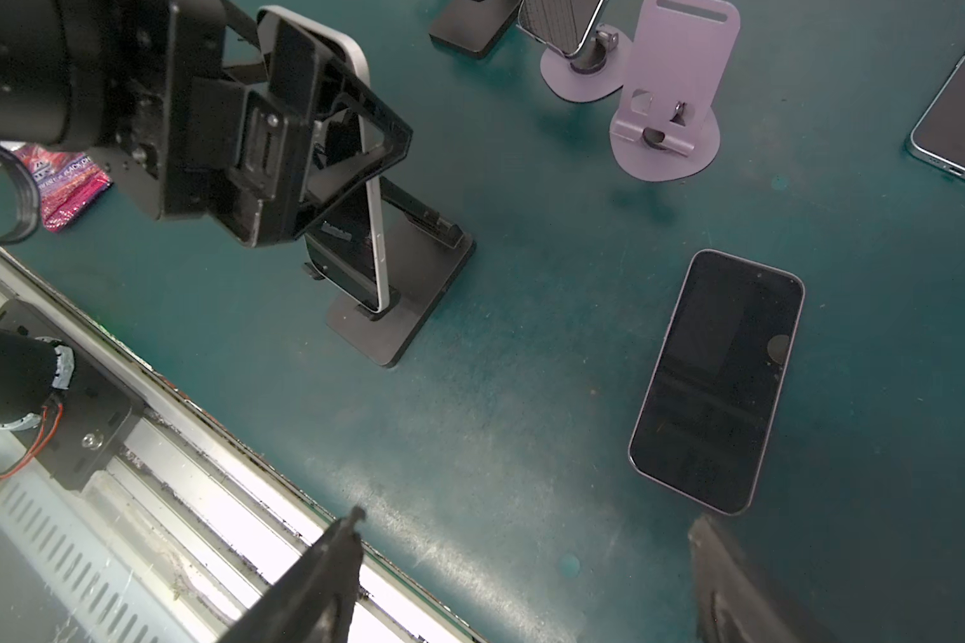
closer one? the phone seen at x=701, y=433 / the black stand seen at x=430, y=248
Pretty sure it's the phone.

